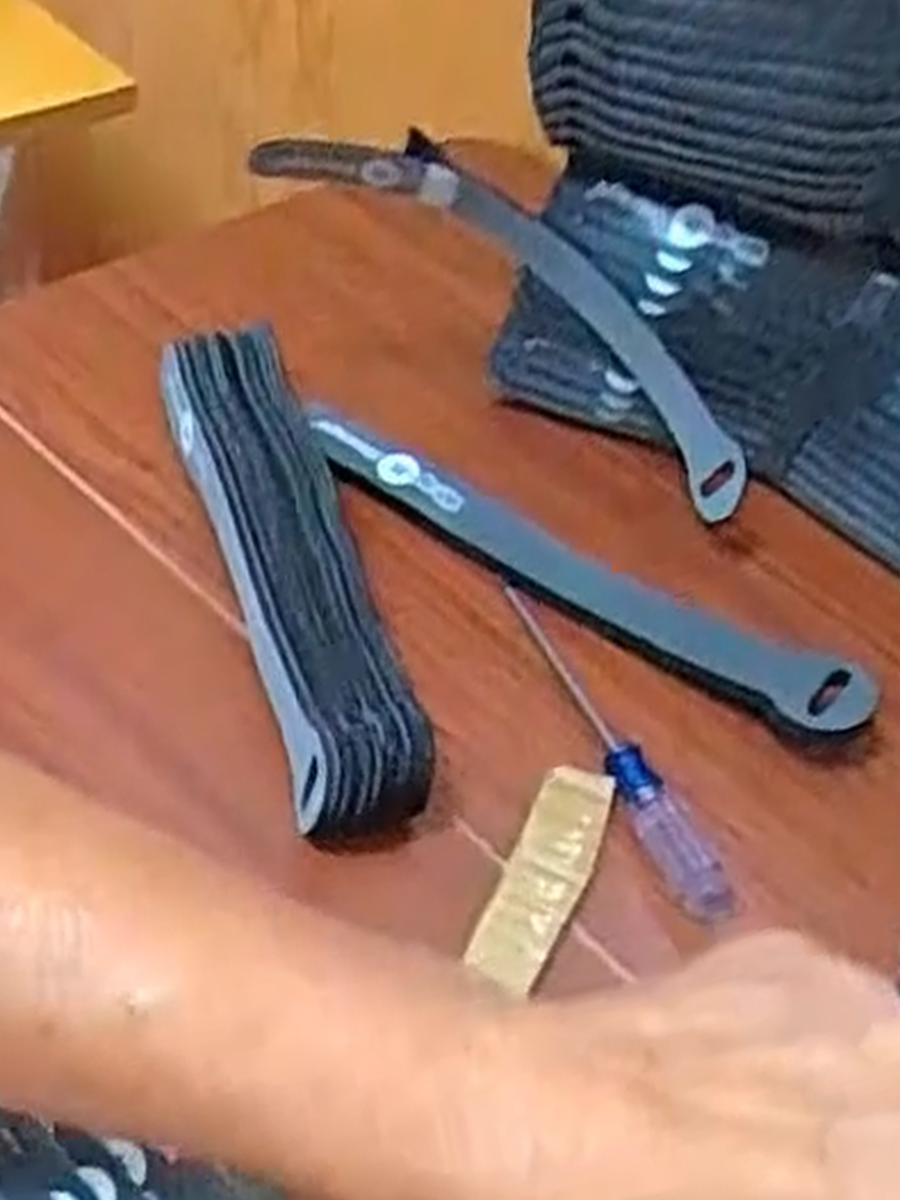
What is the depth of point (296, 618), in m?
0.41
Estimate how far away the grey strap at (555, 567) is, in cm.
43.4
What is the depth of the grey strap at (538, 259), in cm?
45.3
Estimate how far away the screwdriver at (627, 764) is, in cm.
40.2
